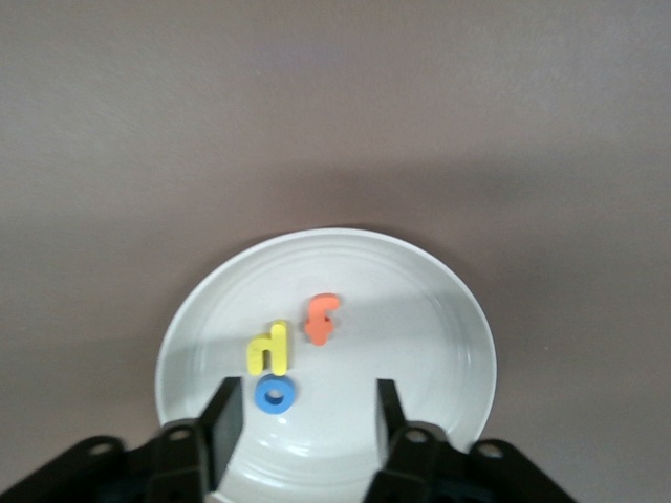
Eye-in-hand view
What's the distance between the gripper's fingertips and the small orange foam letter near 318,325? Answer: 0.082 meters
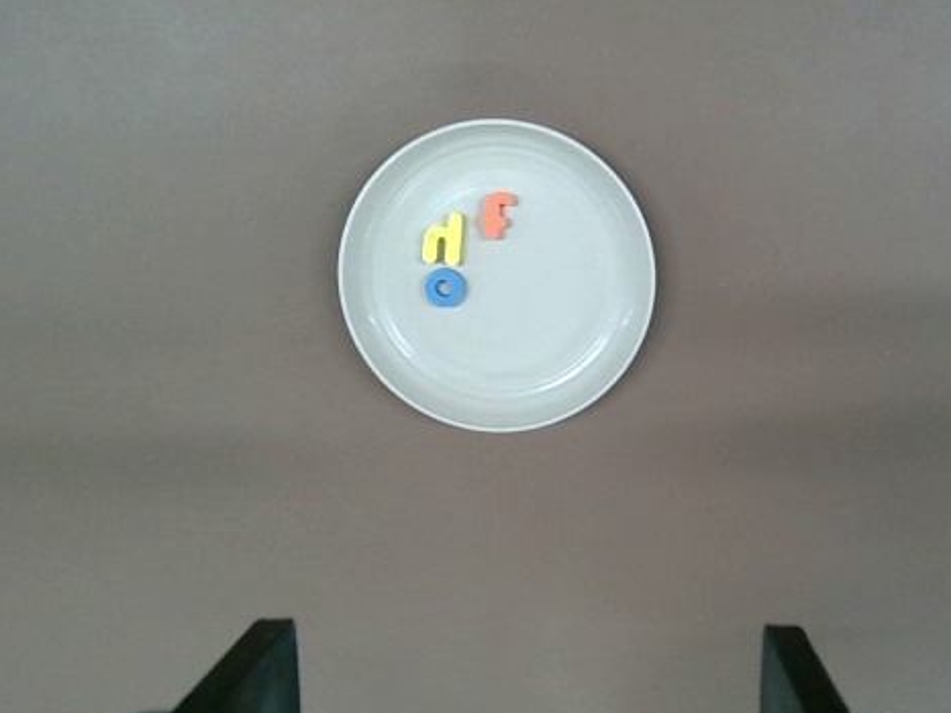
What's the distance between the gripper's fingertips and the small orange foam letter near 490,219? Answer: 0.375 meters
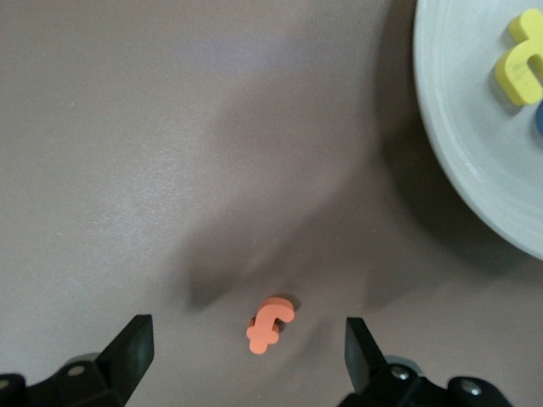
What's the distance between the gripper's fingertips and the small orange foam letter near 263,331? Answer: 0.009 meters
